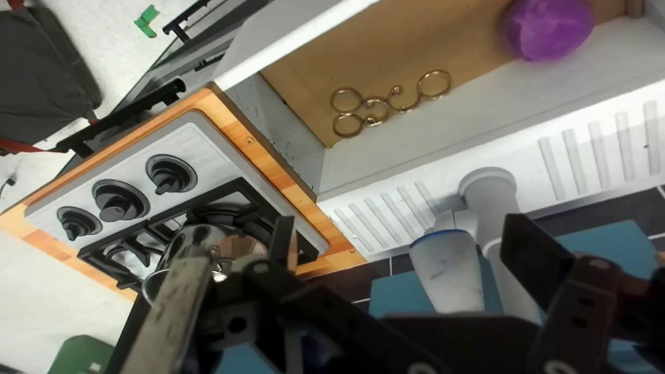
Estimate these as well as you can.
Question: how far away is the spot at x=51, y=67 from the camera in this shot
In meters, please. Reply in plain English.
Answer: In this image, the depth of the spot at x=51, y=67 is roughly 0.920 meters.

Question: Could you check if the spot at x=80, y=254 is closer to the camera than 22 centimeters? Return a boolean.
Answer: false

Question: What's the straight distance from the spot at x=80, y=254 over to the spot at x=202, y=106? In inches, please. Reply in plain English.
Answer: The estimated distance from the spot at x=202, y=106 to the spot at x=80, y=254 is 11.0 inches.

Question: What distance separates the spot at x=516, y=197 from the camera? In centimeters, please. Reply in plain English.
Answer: From where the picture was taken, the spot at x=516, y=197 is about 36.5 centimeters away.

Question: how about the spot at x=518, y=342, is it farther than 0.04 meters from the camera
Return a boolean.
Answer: true

